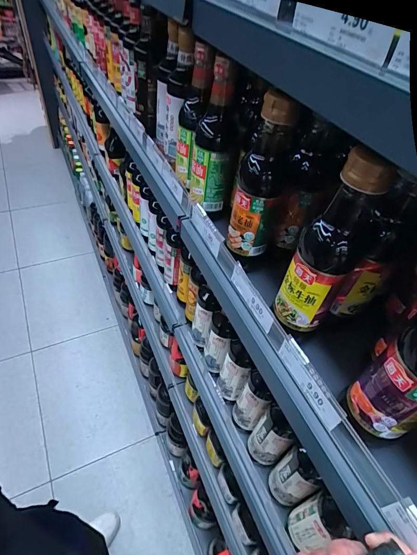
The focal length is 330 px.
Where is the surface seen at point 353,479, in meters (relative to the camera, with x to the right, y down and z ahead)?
(0.149, 0.208, 0.342)

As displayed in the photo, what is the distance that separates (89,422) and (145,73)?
1.366 meters

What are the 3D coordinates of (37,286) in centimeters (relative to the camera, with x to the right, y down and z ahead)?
(-100.1, 5.0, 194.5)

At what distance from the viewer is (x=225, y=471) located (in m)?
0.798

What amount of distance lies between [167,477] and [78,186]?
76.42 inches

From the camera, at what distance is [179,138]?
565 millimetres

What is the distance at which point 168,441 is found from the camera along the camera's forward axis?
4.179 ft

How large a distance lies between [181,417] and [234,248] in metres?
0.711

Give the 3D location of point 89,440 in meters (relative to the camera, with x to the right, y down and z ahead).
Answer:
(-0.502, 0.689, 1.401)

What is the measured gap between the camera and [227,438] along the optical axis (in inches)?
25.65

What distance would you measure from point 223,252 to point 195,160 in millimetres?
157

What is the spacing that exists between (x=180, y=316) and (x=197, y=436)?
36.5cm

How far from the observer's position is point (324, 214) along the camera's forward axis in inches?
12.43

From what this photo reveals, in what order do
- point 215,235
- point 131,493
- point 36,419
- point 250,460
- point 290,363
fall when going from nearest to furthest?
point 290,363 < point 215,235 < point 250,460 < point 131,493 < point 36,419

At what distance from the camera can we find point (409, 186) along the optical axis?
12.19 inches

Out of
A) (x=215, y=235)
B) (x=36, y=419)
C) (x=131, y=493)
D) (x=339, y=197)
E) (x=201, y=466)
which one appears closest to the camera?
(x=339, y=197)

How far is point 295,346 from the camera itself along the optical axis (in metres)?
0.379

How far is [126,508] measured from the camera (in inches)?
48.80

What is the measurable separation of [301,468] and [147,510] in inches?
40.01

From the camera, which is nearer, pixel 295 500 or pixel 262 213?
pixel 262 213

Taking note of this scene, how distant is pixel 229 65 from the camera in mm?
428

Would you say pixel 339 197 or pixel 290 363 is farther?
pixel 290 363

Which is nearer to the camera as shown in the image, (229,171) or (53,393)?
(229,171)
